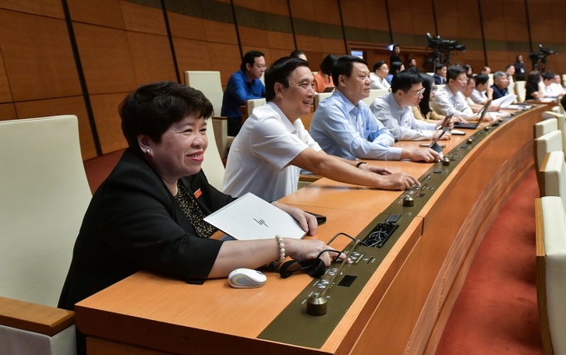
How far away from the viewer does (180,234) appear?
1.00 meters

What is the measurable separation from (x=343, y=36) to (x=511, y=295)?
27.0 ft

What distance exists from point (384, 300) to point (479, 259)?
6.73 ft

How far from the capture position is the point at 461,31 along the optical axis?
12102 millimetres

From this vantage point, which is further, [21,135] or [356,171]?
[356,171]

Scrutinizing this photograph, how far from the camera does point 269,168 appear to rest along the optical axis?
6.47ft

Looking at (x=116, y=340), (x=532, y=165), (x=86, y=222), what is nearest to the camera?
(x=116, y=340)

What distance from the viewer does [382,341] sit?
3.32 feet

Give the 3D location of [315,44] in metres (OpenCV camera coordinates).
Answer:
(0.59, -2.45, 9.07)

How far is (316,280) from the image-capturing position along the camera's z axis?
986 millimetres

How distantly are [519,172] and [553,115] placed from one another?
1.67 meters

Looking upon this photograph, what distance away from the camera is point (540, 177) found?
154 cm

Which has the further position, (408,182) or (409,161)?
(409,161)

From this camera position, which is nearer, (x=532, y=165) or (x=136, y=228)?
(x=136, y=228)

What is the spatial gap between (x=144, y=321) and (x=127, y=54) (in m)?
4.60

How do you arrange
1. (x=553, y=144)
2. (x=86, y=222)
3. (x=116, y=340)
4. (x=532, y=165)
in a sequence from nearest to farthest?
(x=116, y=340) → (x=86, y=222) → (x=553, y=144) → (x=532, y=165)

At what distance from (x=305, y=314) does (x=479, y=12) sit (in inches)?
519

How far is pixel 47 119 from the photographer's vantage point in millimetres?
1376

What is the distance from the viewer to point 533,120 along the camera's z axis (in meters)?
5.06

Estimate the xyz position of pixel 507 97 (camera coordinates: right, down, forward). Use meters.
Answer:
(2.26, -0.80, 4.96)

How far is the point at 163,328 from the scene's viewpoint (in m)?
0.81

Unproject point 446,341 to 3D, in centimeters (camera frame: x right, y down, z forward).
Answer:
(65, 65, 196)

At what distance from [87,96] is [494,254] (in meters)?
3.54
